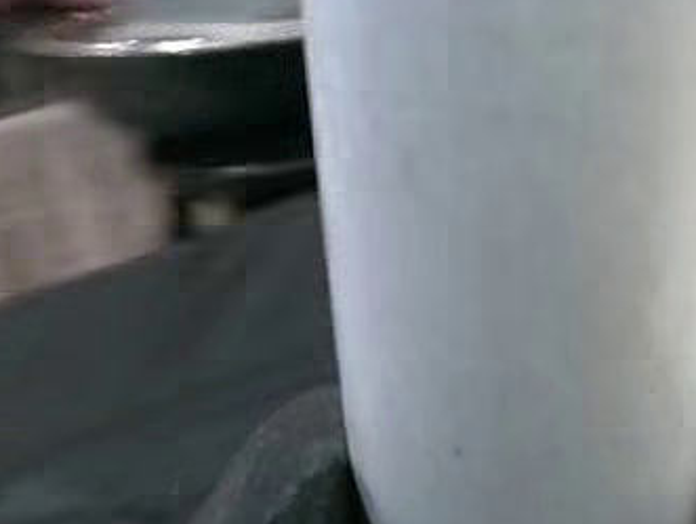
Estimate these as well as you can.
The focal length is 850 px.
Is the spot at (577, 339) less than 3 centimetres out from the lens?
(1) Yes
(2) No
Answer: 2
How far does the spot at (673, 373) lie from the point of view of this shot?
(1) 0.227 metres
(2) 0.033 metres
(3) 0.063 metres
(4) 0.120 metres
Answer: 3
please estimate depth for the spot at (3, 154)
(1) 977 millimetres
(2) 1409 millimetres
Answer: 1
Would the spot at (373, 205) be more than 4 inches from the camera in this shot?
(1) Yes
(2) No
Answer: 2
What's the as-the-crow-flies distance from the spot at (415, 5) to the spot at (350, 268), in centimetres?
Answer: 2.1 centimetres.
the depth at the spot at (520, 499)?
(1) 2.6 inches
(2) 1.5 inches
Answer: 1
